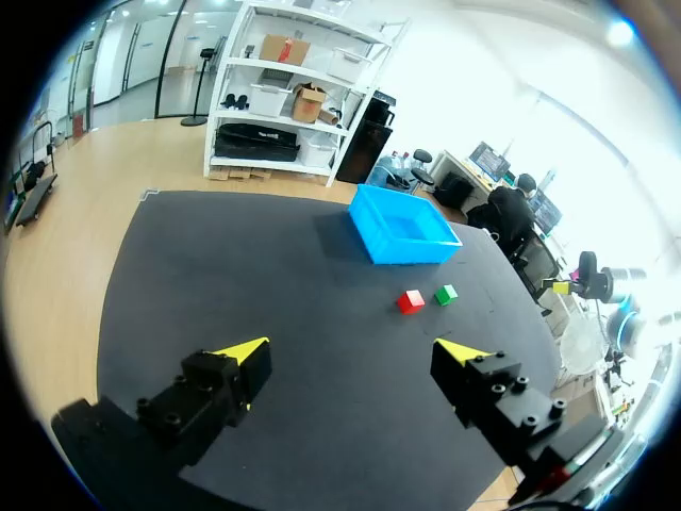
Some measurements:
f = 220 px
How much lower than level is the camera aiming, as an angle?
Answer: 43°
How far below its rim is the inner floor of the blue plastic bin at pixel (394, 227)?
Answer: 7 cm
